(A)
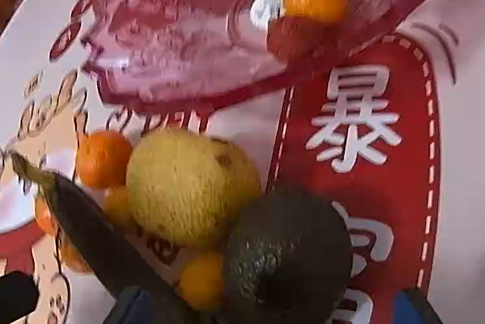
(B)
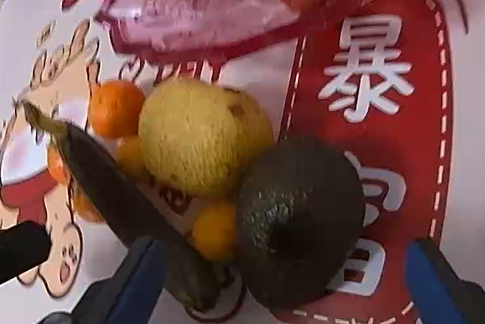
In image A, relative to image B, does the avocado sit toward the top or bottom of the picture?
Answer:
bottom
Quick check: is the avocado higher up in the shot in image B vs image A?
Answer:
yes
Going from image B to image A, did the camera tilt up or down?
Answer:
up
